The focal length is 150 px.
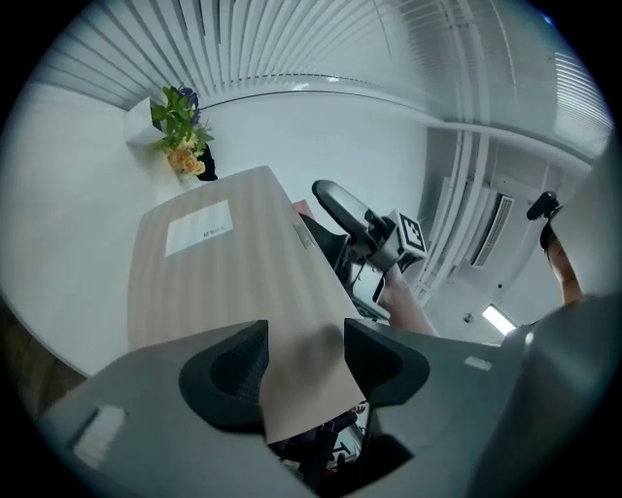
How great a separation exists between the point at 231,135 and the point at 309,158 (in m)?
0.425

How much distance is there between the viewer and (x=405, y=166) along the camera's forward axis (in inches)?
43.65

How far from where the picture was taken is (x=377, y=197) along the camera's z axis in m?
1.149

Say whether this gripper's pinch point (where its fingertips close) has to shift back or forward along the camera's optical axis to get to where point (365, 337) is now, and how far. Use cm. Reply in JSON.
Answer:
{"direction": "back", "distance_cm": 3.8}

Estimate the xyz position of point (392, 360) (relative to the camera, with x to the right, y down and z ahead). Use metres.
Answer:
(0.037, 0.052, 0.053)

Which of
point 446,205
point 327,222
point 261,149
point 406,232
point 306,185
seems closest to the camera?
point 406,232

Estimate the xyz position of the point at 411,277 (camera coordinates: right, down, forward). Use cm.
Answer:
(172.9, 53.1, 224.8)

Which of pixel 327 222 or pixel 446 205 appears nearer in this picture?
pixel 327 222

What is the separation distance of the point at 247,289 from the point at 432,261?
7.936 ft

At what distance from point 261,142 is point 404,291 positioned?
0.823 m

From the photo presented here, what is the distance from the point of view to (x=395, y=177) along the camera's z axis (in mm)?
1116

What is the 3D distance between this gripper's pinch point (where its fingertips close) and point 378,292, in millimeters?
95

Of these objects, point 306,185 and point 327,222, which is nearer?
point 306,185

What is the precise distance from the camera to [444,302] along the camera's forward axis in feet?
6.477

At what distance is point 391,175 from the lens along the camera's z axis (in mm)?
1086

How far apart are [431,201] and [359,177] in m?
1.457

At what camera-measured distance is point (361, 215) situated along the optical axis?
164mm

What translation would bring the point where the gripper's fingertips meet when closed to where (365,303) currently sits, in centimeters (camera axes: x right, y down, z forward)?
(5.3, 1.1, 4.6)

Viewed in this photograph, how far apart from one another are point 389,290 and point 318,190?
0.547 ft

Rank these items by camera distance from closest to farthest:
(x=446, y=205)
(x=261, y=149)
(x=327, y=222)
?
(x=261, y=149), (x=327, y=222), (x=446, y=205)

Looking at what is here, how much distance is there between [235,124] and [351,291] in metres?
0.822

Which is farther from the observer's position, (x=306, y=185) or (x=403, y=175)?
(x=403, y=175)

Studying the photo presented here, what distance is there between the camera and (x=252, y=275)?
12.2 cm

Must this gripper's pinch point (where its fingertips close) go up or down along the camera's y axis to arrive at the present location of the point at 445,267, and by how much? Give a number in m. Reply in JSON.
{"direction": "down", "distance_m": 0.232}

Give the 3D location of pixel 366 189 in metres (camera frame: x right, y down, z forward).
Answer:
(0.421, -0.452, 1.053)

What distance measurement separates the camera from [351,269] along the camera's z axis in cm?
17.0

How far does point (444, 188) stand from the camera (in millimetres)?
1306
